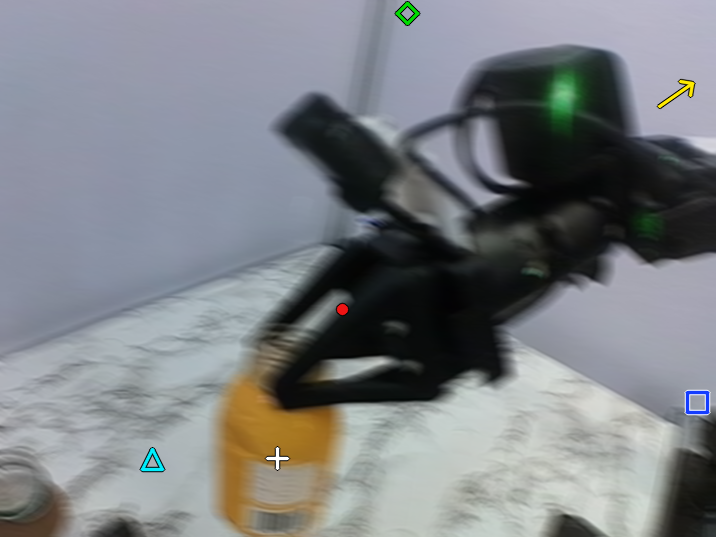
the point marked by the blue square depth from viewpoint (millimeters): 641
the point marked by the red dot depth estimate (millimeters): 210
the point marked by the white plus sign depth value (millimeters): 218
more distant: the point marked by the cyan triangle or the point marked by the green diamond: point marked by the green diamond
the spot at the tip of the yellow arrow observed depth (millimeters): 546
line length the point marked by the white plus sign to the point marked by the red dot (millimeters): 79
